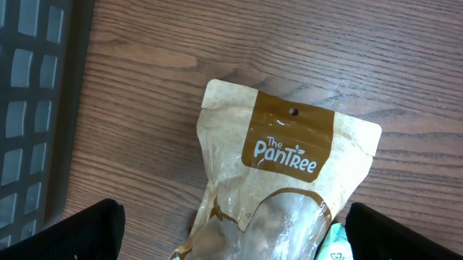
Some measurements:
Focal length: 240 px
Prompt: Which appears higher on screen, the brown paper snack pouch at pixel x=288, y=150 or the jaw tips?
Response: The brown paper snack pouch at pixel x=288, y=150 is higher in the picture.

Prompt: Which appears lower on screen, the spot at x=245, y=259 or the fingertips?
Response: The spot at x=245, y=259 is lower in the photo.

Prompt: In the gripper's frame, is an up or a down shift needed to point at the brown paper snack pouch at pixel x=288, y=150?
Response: The gripper should go down.

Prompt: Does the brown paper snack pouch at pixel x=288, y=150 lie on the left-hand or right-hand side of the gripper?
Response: Confirmed: right.

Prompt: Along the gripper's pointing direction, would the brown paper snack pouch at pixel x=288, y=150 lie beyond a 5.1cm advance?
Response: yes

